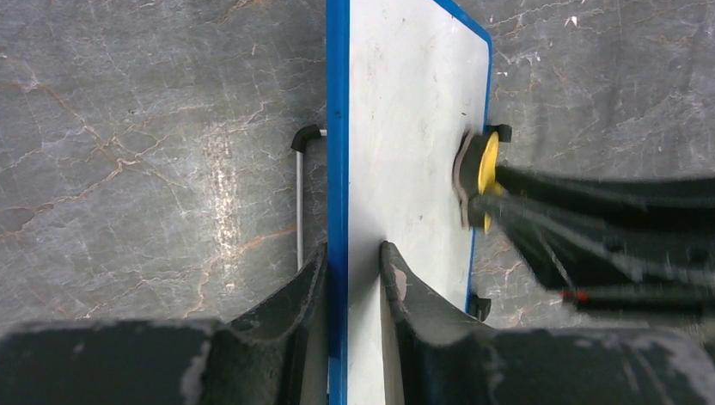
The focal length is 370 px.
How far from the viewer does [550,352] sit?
0.033 m

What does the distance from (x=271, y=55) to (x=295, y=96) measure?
0.104 ft

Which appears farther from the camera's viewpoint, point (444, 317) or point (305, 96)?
point (305, 96)

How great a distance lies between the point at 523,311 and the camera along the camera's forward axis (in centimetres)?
36.5

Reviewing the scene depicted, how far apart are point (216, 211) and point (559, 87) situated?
297 millimetres

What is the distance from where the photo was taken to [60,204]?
0.255 metres

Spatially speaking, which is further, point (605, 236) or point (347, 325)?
point (605, 236)

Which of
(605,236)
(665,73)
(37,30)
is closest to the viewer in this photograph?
(605,236)

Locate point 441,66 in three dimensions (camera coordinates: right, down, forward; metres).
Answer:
(0.042, -0.068, 0.185)

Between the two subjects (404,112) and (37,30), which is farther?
(37,30)

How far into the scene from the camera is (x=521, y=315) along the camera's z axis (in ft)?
1.200

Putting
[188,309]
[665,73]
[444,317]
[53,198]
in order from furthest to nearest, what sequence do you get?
[665,73], [188,309], [53,198], [444,317]

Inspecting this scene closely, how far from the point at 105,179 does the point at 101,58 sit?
0.079 meters

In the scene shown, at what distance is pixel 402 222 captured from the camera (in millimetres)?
165

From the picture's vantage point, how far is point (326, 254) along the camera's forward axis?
0.126 m

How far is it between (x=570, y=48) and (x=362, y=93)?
0.878 feet

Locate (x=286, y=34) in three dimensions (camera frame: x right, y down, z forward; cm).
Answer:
(-4.9, -11.6, 25.8)

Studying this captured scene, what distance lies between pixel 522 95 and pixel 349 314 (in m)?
0.283

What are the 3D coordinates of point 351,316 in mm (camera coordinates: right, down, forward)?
(-2, 30, 97)

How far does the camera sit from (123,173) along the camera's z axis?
25.8 cm

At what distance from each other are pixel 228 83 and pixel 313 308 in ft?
0.713

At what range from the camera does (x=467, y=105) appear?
0.236 m

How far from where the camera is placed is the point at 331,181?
119 mm
